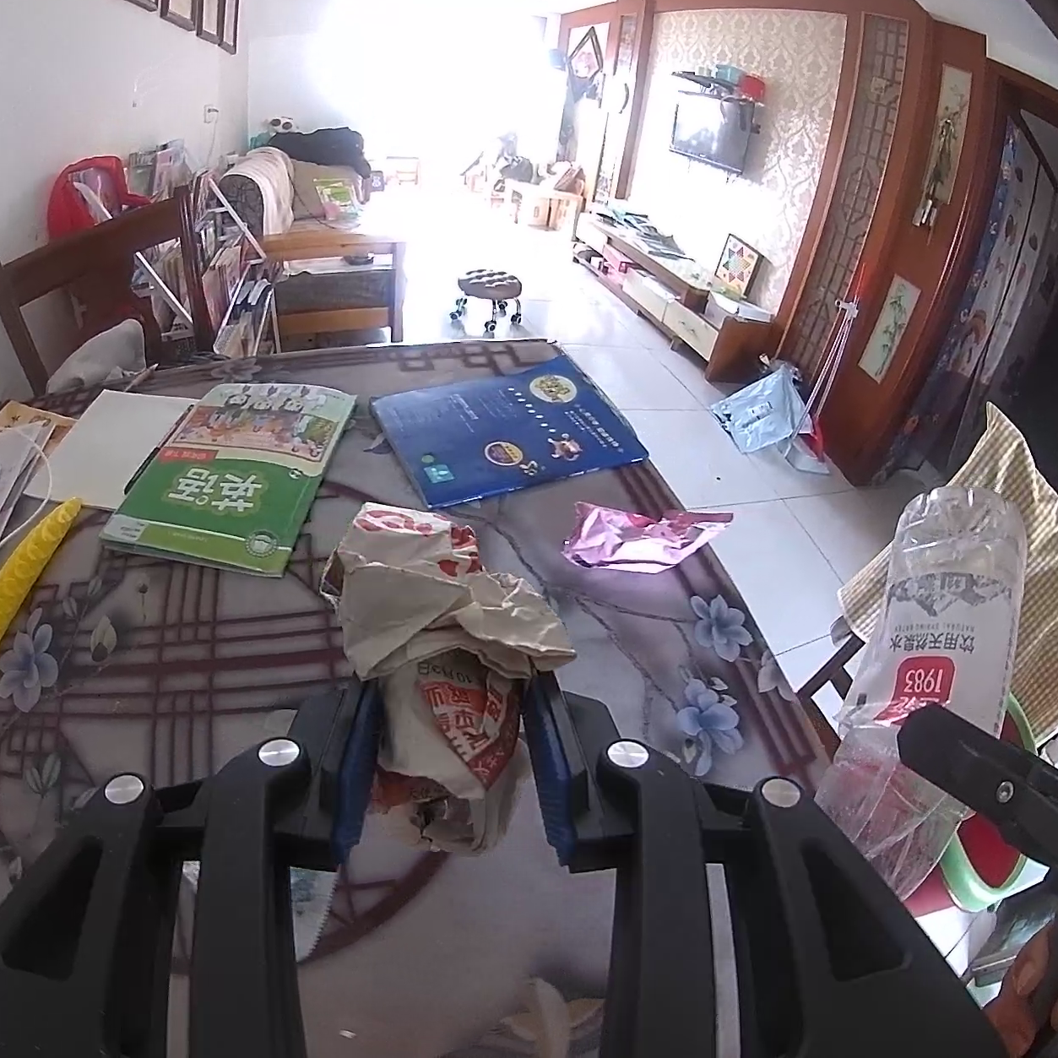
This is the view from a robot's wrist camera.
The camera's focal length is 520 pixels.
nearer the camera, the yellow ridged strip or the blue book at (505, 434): the yellow ridged strip
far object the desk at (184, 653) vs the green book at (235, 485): the green book
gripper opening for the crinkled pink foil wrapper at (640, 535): 4.7 centimetres
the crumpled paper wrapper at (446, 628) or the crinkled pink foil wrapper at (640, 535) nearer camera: the crumpled paper wrapper
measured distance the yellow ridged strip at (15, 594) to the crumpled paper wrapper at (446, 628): 43.8 centimetres
